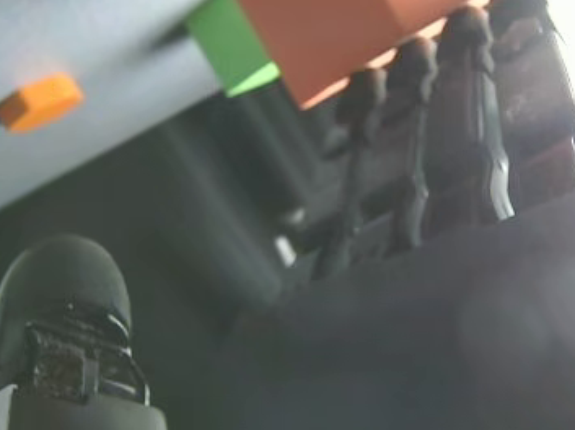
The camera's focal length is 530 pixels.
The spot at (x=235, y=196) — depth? 854 mm
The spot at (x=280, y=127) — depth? 871 mm
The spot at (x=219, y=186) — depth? 847 mm
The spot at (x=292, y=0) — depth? 190 mm
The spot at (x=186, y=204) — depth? 834 mm
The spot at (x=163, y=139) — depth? 825 mm
